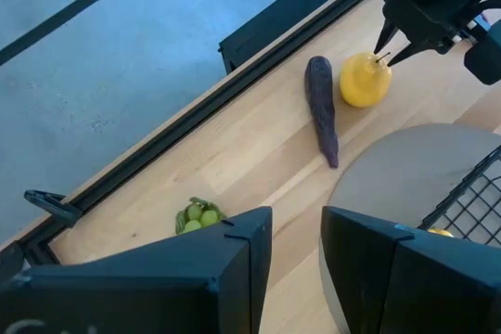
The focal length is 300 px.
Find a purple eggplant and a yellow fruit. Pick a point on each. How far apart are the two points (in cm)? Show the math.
Purple eggplant: at (318, 70), depth: about 43.2 cm
Yellow fruit: at (366, 73), depth: about 39.2 cm
Offset in the image plane: about 5.8 cm
Depth offset = 43.2 - 39.2 = 4.0 cm
Distance = sqrt(offset in the image plane^2 + depth offset^2) = sqrt(5.8^2 + 4.0^2) = 7.0 cm
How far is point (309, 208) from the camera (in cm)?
42.0
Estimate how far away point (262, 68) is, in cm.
45.7
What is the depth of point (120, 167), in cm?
41.7
